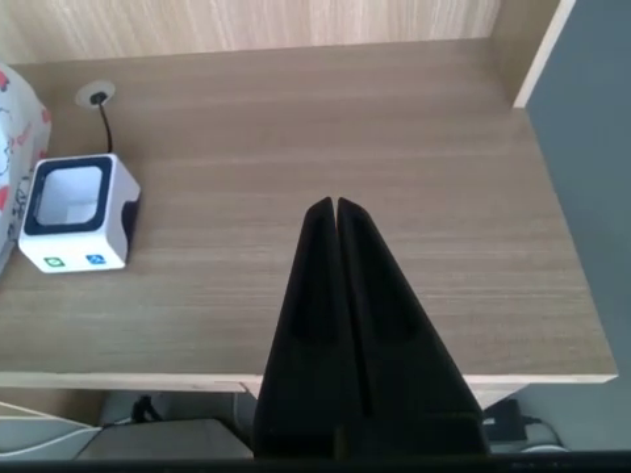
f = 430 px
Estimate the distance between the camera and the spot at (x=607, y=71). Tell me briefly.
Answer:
166.2 cm from the camera.
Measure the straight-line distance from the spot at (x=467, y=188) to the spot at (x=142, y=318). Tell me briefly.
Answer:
Straight line: 37.9 cm.
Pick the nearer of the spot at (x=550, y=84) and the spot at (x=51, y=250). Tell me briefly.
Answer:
The spot at (x=51, y=250) sits closer.
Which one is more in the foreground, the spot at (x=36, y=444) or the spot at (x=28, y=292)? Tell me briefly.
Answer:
The spot at (x=28, y=292) is closer to the camera.
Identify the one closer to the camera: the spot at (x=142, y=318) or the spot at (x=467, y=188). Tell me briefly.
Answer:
The spot at (x=142, y=318) is closest.
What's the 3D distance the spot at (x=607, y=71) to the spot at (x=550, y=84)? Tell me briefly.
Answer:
Just about 24.2 cm.
